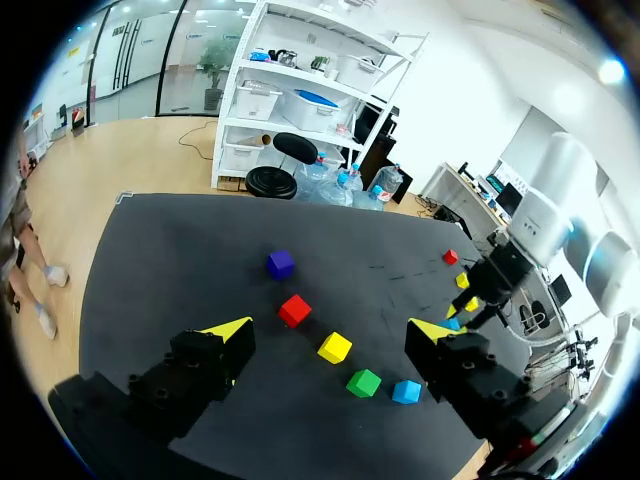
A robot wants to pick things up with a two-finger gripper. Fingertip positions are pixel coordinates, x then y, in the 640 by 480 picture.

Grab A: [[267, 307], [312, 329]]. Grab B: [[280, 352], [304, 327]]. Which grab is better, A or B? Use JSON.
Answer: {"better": "A", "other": "finger_hits_object"}

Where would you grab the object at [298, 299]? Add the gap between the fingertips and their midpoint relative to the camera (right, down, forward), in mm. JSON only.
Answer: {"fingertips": [[279, 301], [307, 327]], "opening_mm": 53, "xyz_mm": [-51, 98, 280]}

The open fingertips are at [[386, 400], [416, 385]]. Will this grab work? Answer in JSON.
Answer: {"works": true}

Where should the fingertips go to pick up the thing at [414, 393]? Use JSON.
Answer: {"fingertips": [[397, 410], [408, 378]]}

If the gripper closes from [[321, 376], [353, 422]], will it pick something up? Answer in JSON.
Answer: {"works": false, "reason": "misses"}

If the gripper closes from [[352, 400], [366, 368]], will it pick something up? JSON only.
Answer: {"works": true}

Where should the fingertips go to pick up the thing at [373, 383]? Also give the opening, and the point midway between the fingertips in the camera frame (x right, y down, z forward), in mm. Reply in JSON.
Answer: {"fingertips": [[345, 362], [374, 405]], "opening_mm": 81, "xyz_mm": [42, 193, 242]}

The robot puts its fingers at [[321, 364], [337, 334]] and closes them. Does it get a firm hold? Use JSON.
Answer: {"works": true}

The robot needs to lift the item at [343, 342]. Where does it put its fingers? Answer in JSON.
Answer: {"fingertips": [[315, 339], [346, 359]]}

